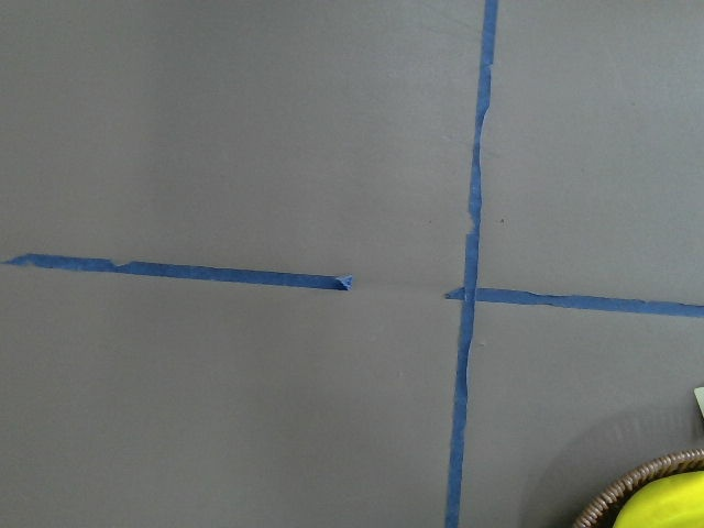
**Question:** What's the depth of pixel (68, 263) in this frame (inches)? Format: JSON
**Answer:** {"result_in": 15.0}

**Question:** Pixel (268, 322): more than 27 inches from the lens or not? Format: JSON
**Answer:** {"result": false}

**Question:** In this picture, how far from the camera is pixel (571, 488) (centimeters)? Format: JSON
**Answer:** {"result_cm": 37.6}

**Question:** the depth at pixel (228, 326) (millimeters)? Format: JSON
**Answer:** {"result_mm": 381}

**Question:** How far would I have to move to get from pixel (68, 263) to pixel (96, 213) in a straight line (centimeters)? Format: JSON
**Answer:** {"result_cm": 4.2}

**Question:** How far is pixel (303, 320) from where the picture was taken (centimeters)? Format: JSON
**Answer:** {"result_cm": 38.1}

